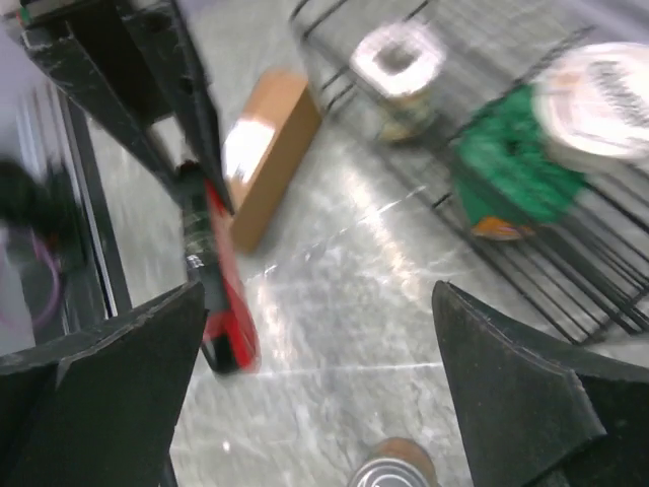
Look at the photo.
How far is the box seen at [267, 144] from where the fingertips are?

~372 millimeters

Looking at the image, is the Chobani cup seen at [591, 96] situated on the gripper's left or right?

right

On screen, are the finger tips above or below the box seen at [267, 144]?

below

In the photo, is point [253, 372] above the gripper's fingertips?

no

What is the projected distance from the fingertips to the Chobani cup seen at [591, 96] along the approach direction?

~189 millimeters

